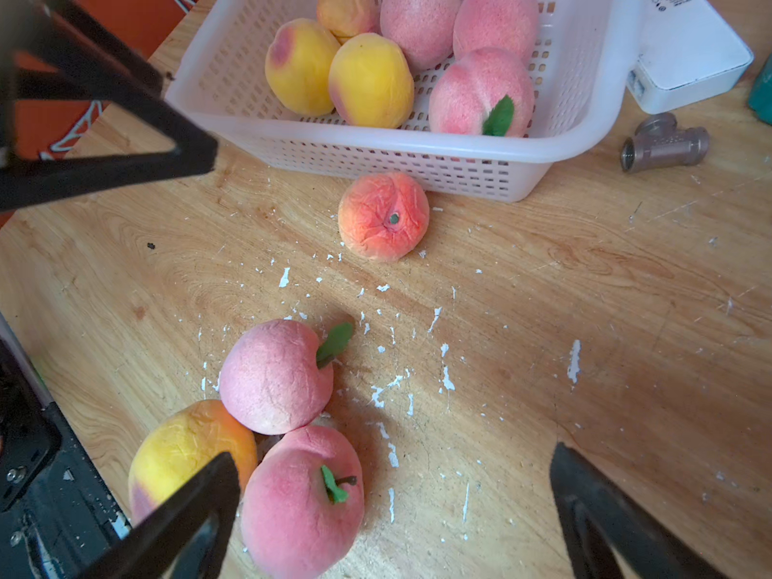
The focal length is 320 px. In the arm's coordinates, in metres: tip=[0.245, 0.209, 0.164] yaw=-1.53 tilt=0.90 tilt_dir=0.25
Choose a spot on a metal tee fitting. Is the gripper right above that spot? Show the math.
Metal tee fitting: at (663, 142)
Spot straight below the gripper: (451, 448)
Offset right in the image ≈ 0.171 m
Offset up in the image ≈ 0.193 m
Image right, in the arm's axes = (cos(yaw), sin(yaw)) = (cos(-1.53), sin(-1.53)) = (0.041, -0.999)
Image up, in the arm's axes = (-sin(yaw), cos(yaw)) = (0.999, 0.041)
Move = offset right × image right + offset up × image up = 0.171 × (0.041, -0.999) + 0.193 × (0.999, 0.041) = (0.200, -0.163) m
New position = tip + move = (0.245, 0.209) + (0.200, -0.163) = (0.445, 0.046) m
Length of the move = √(0.200² + (-0.163)²) = 0.258 m
Lined up (within 0.02 m)? 0.258 ≥ 0.02, so no
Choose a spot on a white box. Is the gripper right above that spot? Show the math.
White box: at (684, 55)
Spot straight below the gripper: (451, 448)
Offset right in the image ≈ 0.206 m
Offset up in the image ≈ 0.269 m
Image right, in the arm's axes = (cos(yaw), sin(yaw)) = (cos(-1.53), sin(-1.53)) = (0.041, -0.999)
Image up, in the arm's axes = (-sin(yaw), cos(yaw)) = (0.999, 0.041)
Move = offset right × image right + offset up × image up = 0.206 × (0.041, -0.999) + 0.269 × (0.999, 0.041) = (0.277, -0.195) m
New position = tip + move = (0.245, 0.209) + (0.277, -0.195) = (0.522, 0.014) m
Length of the move = √(0.277² + (-0.195)²) = 0.339 m
Lined up (within 0.02 m)? 0.339 ≥ 0.02, so no
